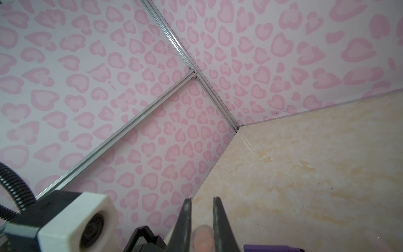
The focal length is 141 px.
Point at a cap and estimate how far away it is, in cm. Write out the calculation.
Location: (202, 240)
Endpoints: (191, 238), (213, 238)
Size in the image = 213 - 191 = 22 px
Actual size ≈ 1.0 cm
Depth = focal length * actual size / size in the image = 141 * 1.0 / 22 = 6.4 cm
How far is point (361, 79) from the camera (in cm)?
40.6
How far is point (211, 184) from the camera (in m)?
0.588
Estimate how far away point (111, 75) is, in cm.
60.0
